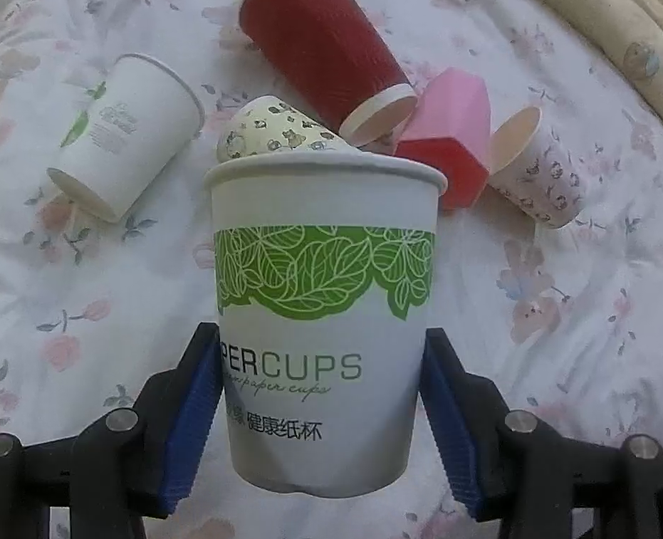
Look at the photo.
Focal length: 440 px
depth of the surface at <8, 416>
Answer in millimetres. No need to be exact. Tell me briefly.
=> I'd say 166 millimetres.
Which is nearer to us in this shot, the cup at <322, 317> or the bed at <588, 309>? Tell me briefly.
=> The cup is the nearer one.
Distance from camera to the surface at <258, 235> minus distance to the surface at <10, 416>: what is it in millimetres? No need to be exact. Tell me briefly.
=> -70 millimetres, approximately.
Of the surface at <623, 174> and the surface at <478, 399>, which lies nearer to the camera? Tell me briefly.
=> It's the surface at <478, 399>.
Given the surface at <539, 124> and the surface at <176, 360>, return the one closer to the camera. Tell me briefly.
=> Going with the surface at <176, 360>.
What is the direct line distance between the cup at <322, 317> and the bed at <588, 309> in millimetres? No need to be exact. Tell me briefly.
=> Approximately 275 millimetres.
